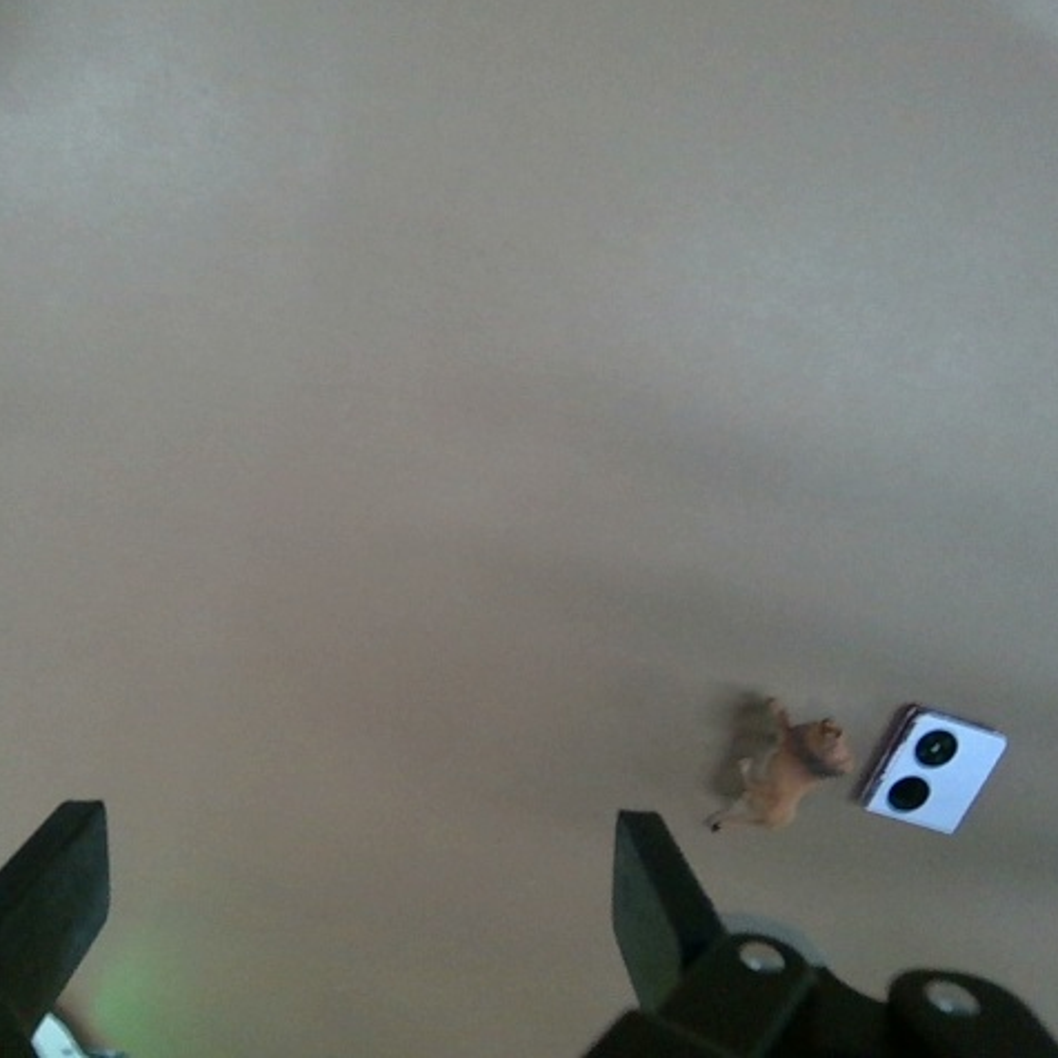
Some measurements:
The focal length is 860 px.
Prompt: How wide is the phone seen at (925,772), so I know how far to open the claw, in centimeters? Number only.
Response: 8.3

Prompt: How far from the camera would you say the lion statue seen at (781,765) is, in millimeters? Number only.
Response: 578

